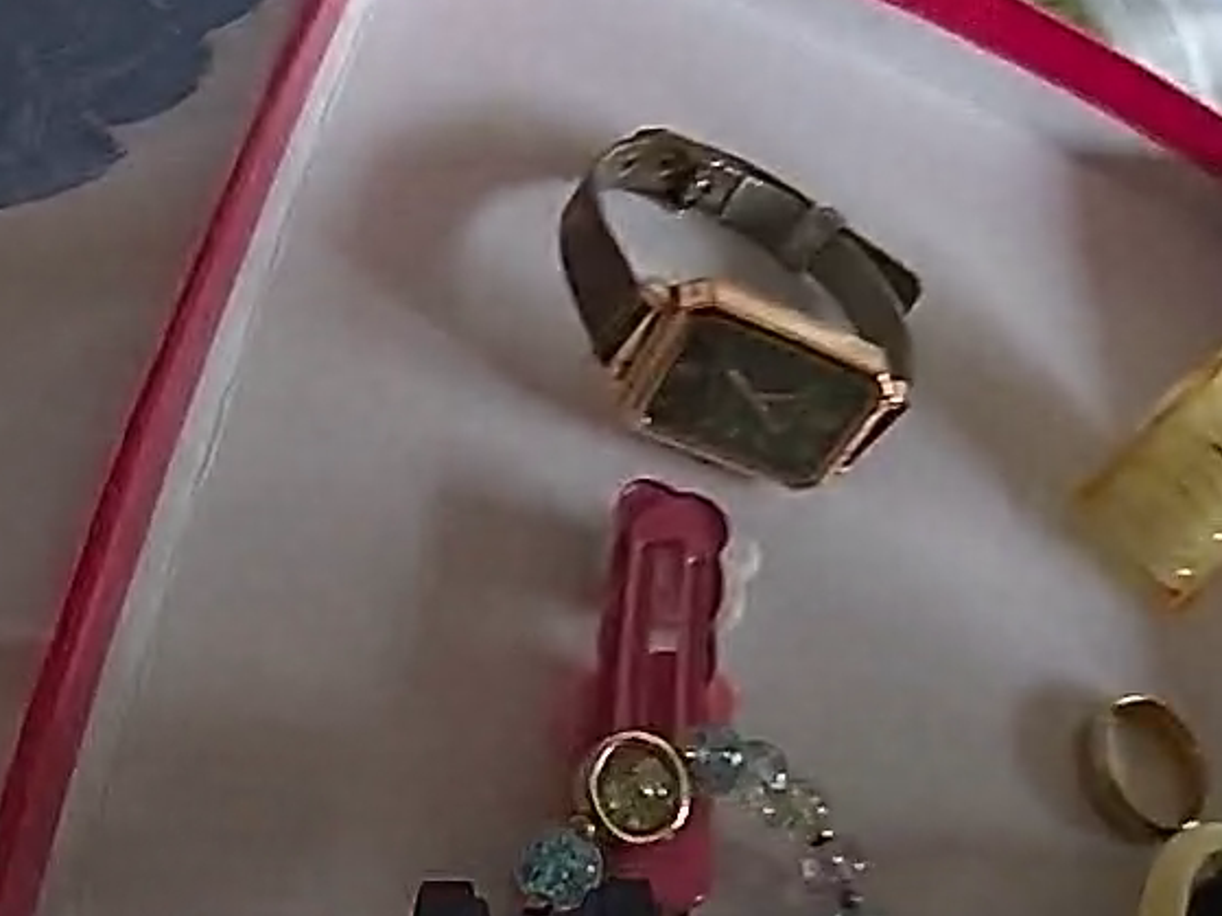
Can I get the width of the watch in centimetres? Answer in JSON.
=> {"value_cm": 5.6}
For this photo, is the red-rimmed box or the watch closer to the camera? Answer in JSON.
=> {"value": "red-rimmed box"}
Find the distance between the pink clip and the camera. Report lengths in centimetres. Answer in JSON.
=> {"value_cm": 15.6}
